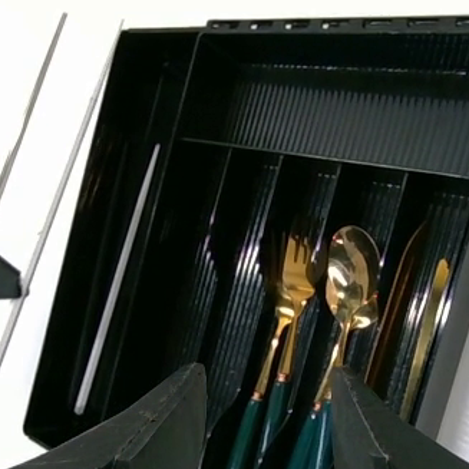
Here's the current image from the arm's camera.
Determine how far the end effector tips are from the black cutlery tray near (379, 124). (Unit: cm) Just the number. 25.2
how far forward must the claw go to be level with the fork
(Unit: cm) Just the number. 15.8
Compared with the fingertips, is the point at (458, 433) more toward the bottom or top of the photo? bottom
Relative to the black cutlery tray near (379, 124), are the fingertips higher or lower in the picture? lower
